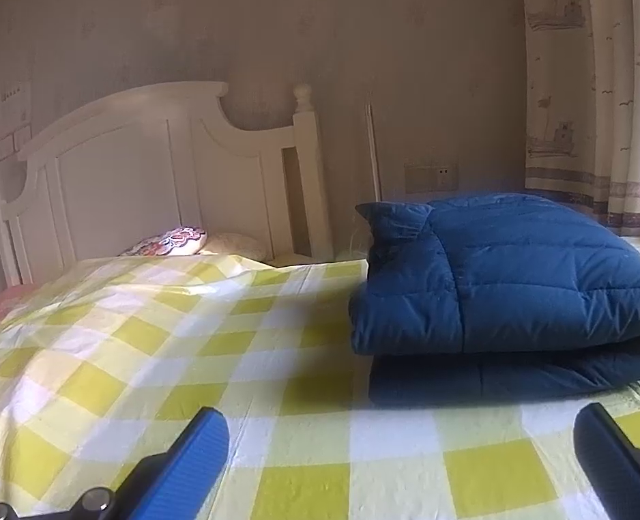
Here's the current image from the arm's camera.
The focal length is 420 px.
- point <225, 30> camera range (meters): 1.3
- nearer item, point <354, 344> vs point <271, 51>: point <354, 344>
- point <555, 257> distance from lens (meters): 0.3
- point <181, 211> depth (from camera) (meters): 1.4
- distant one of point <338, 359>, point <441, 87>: point <441, 87>
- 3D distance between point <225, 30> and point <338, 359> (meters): 1.3
